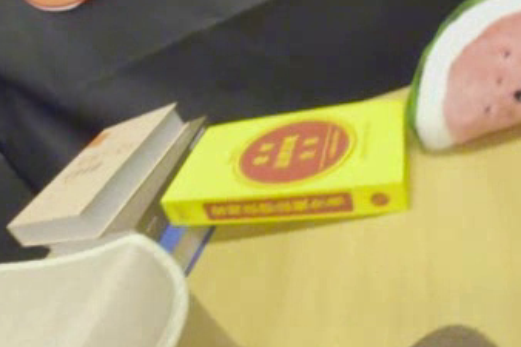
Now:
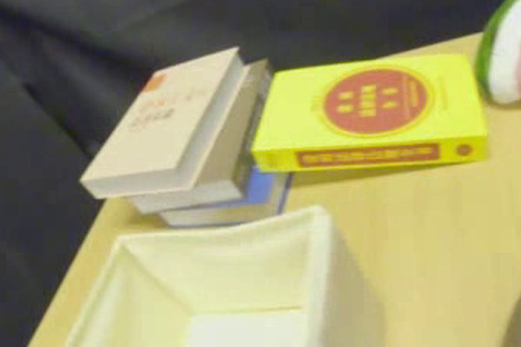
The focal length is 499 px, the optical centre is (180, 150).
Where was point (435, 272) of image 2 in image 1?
[323, 331]
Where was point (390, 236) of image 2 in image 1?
[289, 295]
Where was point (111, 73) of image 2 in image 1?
[72, 133]
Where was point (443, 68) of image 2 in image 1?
[372, 115]
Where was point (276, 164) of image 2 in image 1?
[186, 216]
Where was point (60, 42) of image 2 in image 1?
[27, 98]
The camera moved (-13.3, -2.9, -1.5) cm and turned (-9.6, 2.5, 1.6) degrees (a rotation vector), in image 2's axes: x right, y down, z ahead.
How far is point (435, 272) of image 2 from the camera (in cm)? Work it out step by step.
In image 1: (323, 331)
Lens distortion: too large to triangulate
Estimated depth ~ 40.2 cm
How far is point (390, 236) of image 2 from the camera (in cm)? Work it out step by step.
In image 1: (289, 295)
Lens distortion: too large to triangulate
Estimated depth ~ 46.4 cm
